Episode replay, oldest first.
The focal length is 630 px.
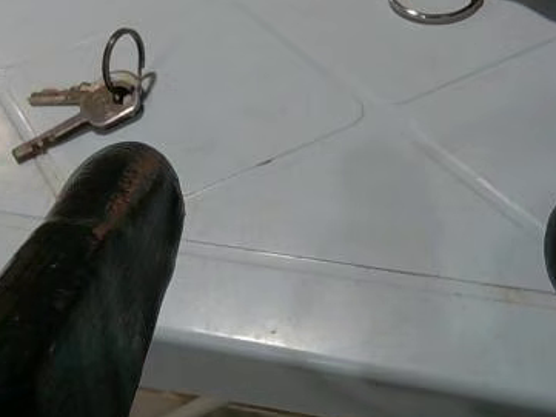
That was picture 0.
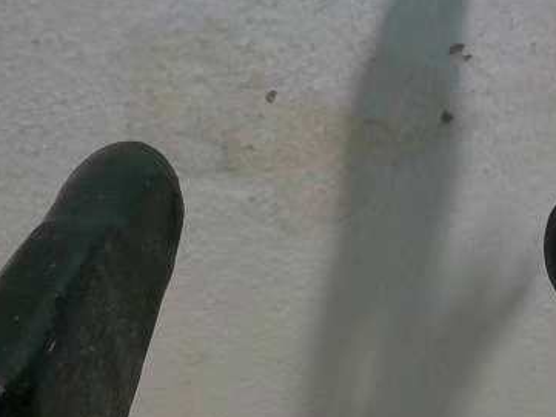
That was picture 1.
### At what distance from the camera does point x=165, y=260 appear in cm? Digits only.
9.8

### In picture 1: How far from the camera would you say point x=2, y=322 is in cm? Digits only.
6.4

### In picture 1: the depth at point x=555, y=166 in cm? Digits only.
23.1

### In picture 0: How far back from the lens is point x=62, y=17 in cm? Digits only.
29.4

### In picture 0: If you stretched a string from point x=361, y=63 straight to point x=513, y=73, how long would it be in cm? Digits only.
6.0

